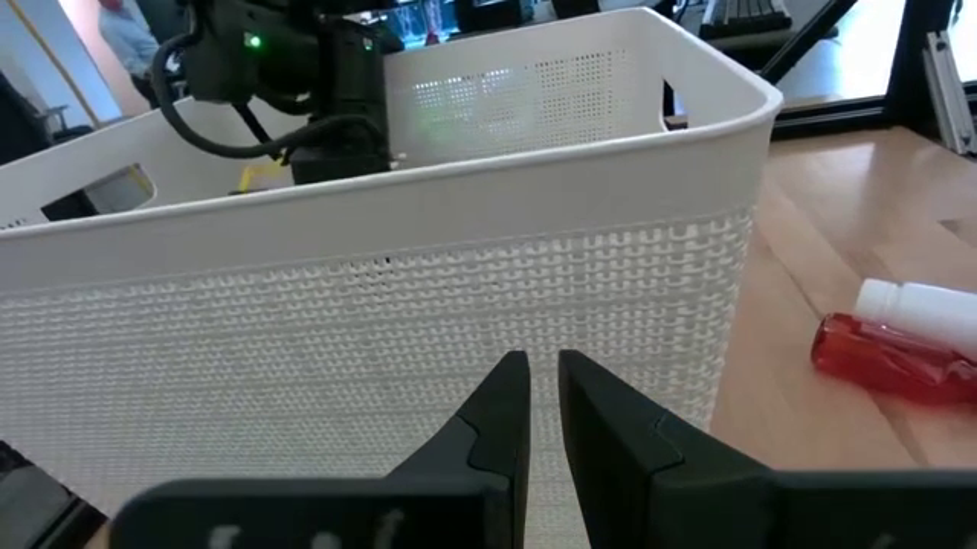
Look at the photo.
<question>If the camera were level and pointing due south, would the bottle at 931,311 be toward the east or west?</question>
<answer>west</answer>
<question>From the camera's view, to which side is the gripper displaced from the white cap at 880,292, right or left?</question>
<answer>left</answer>
